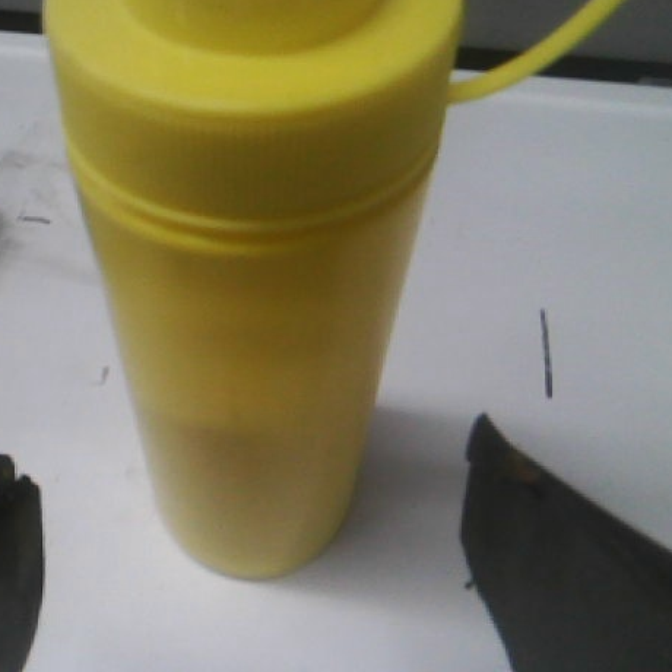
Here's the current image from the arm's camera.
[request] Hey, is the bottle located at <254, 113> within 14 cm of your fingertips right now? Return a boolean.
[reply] True
